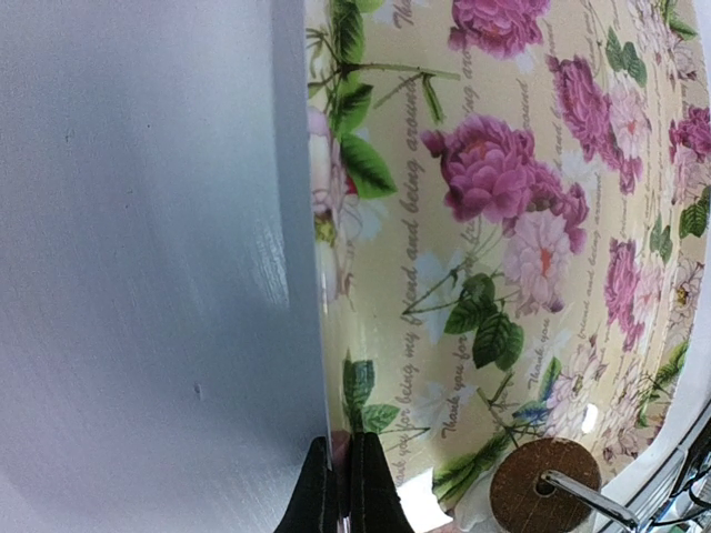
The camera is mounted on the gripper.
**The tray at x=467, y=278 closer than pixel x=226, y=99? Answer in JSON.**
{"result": false}

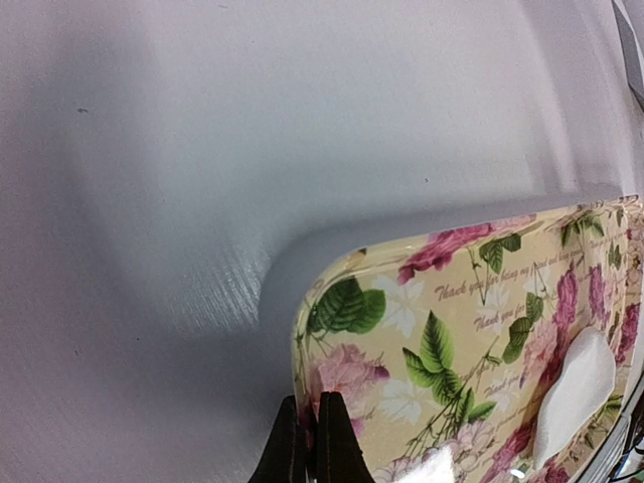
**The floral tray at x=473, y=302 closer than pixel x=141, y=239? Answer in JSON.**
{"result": false}

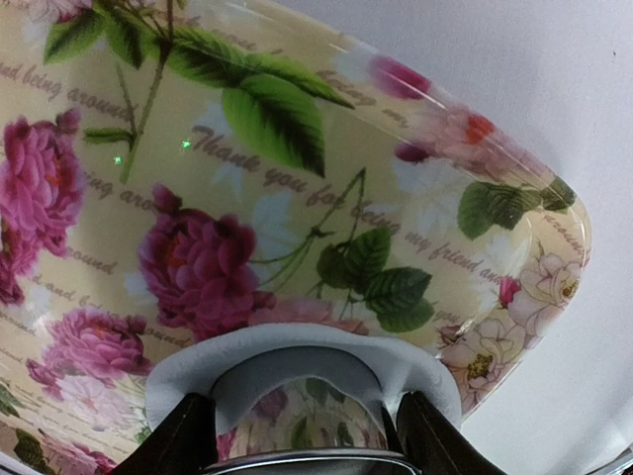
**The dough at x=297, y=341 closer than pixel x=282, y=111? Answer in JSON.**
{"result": false}

